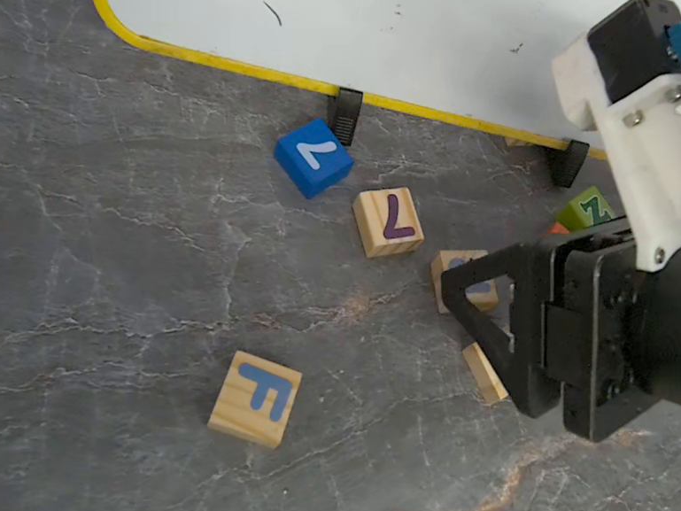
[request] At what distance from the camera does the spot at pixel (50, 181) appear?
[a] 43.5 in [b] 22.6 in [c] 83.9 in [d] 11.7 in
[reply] [d]
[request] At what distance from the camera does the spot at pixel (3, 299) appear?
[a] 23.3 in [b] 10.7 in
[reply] [b]
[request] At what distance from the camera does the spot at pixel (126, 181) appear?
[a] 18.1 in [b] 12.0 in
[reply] [b]
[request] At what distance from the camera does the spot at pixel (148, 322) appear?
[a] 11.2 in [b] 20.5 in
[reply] [a]
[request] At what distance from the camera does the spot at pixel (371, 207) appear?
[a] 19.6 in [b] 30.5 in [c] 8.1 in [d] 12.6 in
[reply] [d]
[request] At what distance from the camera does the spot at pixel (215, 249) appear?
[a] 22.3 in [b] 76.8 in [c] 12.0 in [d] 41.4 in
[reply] [c]
